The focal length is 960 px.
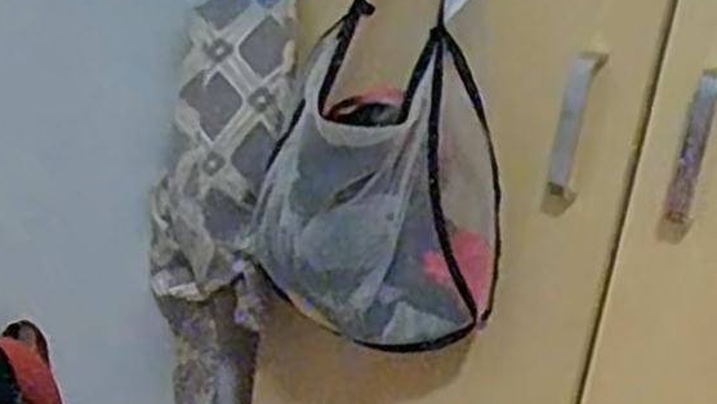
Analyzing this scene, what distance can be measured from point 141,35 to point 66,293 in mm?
323

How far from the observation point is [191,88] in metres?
1.066

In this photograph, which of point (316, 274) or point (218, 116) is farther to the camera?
point (218, 116)

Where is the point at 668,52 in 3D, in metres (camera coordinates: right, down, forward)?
(0.259, -0.123, 0.851)

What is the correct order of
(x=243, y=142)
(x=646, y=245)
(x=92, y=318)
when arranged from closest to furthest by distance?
1. (x=646, y=245)
2. (x=243, y=142)
3. (x=92, y=318)

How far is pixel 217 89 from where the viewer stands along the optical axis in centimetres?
107.5

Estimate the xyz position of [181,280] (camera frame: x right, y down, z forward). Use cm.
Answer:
(-21.2, 9.4, 113.0)

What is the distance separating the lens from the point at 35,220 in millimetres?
1095

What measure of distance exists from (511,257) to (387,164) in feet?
0.526

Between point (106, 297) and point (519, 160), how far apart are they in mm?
543

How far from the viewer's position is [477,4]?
35.76 inches

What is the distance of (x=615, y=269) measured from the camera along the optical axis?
88.9 cm

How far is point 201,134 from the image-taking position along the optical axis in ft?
3.487

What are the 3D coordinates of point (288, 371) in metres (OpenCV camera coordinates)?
(-0.086, 0.206, 1.156)

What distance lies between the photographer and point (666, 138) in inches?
33.56

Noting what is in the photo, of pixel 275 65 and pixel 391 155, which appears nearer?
pixel 391 155

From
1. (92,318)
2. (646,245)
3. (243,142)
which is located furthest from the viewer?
(92,318)

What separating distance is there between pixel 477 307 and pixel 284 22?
1.254 feet

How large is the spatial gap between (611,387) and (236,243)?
43.1 centimetres

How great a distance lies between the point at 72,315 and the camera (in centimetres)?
115.8

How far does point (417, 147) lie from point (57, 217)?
46.3 centimetres

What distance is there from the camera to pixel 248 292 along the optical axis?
1118 mm
